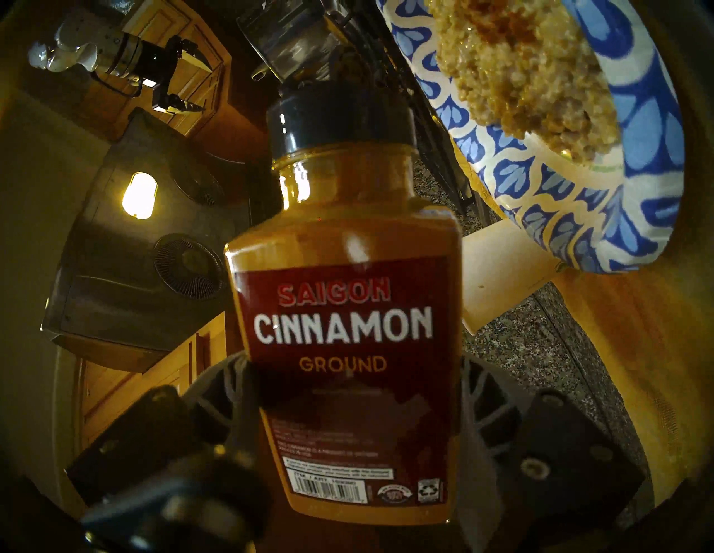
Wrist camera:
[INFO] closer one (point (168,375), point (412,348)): Point (412,348).
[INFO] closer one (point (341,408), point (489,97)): Point (341,408).
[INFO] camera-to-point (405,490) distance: 3.7 inches.
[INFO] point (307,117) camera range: 3.2 inches.
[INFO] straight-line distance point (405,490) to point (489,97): 7.2 inches.
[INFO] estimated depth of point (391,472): 3.6 inches.
